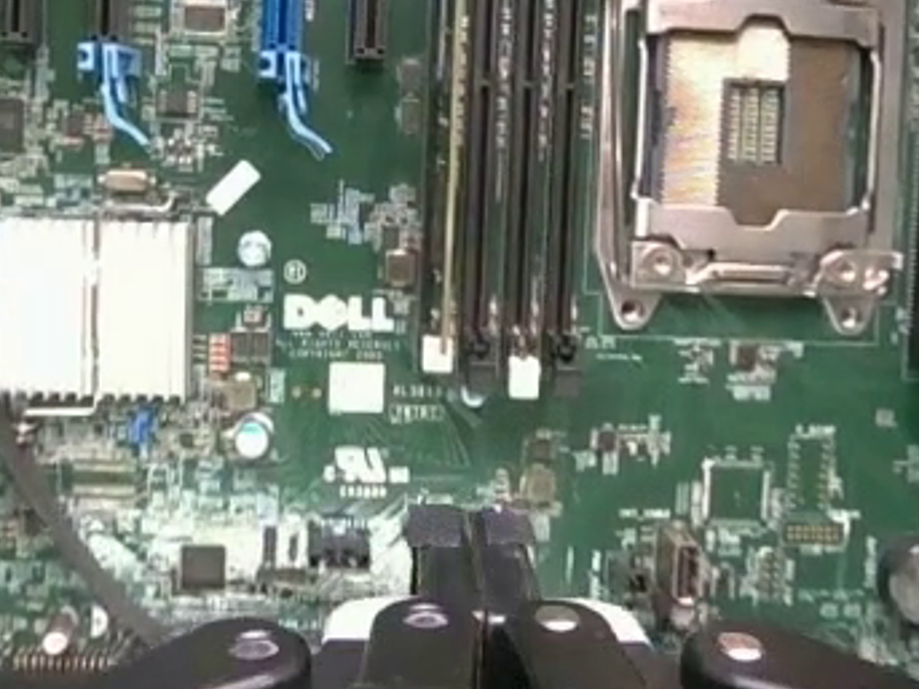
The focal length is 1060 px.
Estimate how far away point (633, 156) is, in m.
0.260
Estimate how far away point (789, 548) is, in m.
0.267
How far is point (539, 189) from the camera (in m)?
0.258
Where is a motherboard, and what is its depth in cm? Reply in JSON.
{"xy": [499, 111], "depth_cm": 25.7}
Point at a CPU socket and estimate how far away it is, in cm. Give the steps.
Pixel: (756, 63)
Opposite edges: (601, 116), (901, 125)
Apparent size = √((901 − 601)² + (125 − 116)²) = 300 px
Physical size ≈ 7.7 cm
Depth = focal length × physical size / apparent size = 1060 × 7.7 / 300 = 27.2 cm
